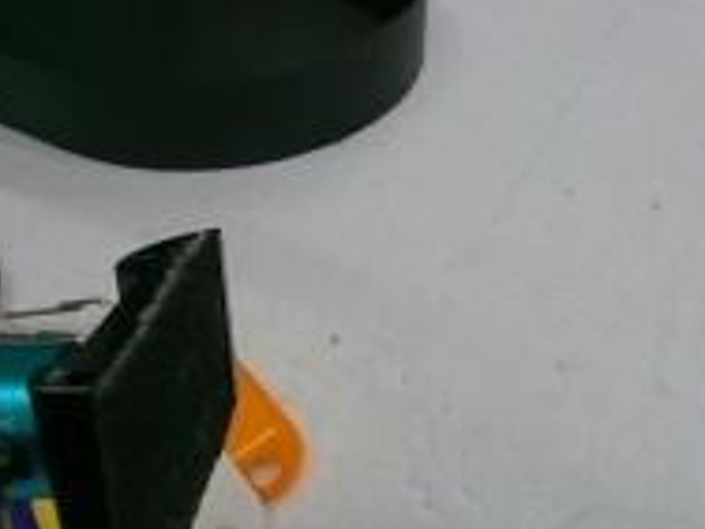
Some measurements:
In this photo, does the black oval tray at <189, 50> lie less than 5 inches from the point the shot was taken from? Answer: no
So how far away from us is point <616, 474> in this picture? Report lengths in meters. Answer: The depth of point <616, 474> is 0.170 meters.
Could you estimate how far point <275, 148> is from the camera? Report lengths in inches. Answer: The camera is separated from point <275, 148> by 10.0 inches.
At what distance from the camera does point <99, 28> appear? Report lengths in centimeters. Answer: In camera coordinates, point <99, 28> has a depth of 32.1 centimeters.
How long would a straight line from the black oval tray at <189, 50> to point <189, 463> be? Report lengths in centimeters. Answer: The direct distance between the black oval tray at <189, 50> and point <189, 463> works out to 24.0 centimeters.
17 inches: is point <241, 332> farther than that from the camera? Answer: no
